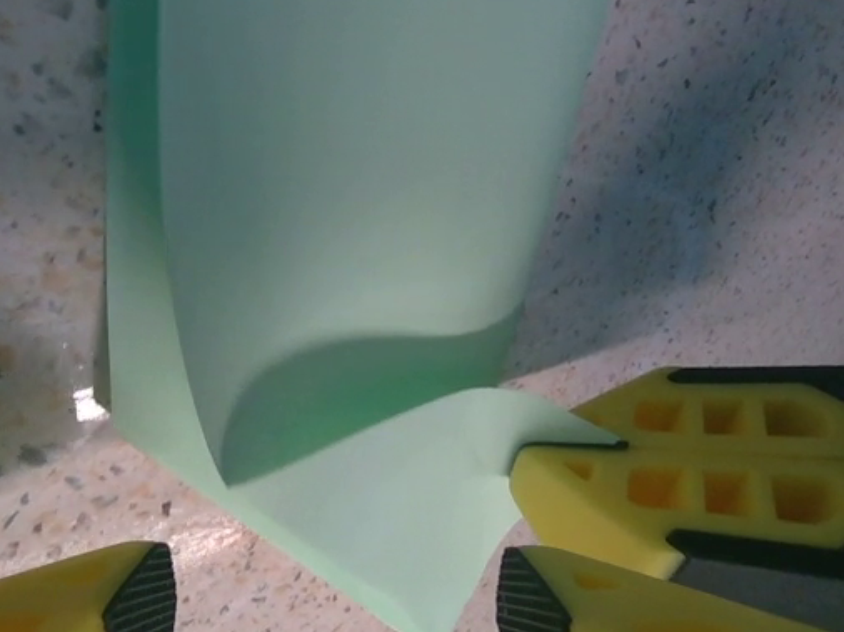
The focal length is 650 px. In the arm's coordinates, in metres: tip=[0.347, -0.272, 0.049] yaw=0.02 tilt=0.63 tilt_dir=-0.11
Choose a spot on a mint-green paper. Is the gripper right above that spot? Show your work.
Mint-green paper: at (344, 109)
Spot straight below the gripper: (225, 445)
Gap right in the image ≈ 0.027 m
Gap up in the image ≈ 0.054 m
Image right, in the arm's axes = (cos(yaw), sin(yaw)) = (cos(0.02), sin(0.02)) = (1.000, 0.020)
Image up, in the arm's axes = (-sin(yaw), cos(yaw)) = (-0.020, 1.000)
Move = gap right × image right + gap up × image up = 0.027 × (1.000, 0.020) + 0.054 × (-0.020, 1.000) = (0.026, 0.055) m
New position = tip + move = (0.347, -0.272) + (0.026, 0.055) = (0.373, -0.217) m
Length of the move = √(0.026² + 0.055²) = 0.061 m
Lined up (within 0.02 m)? 0.061 ≥ 0.02, so no
